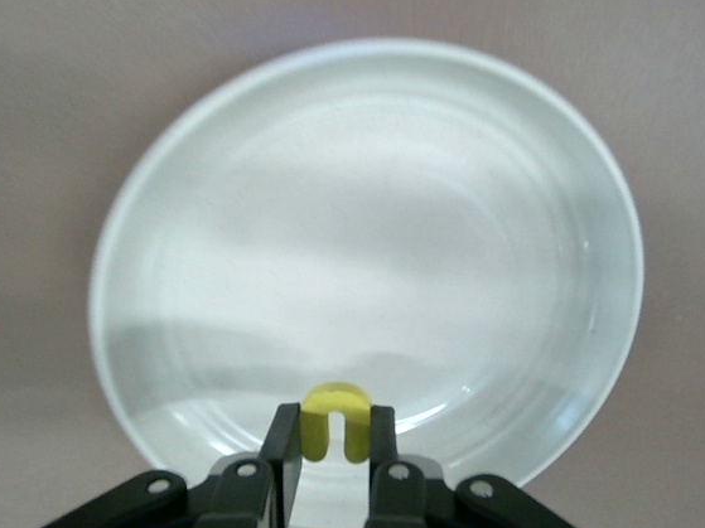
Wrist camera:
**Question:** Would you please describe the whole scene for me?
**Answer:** A large white plate with nothing else on it sits on a plain brownish surface, with soft shadows and reflections across it. At the bottom edge, a black gripper reaches into view with a small yellow arch-shaped piece between its fingers.

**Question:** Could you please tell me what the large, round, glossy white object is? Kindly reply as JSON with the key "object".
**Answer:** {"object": "plate"}

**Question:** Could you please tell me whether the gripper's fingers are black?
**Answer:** Yes, the gripper's fingers are black.

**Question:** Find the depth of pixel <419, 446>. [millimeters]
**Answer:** 218

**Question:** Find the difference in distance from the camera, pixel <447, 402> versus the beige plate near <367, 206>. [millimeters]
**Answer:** 35

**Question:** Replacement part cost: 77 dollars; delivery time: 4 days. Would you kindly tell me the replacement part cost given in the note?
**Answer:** It is 77 dollars.

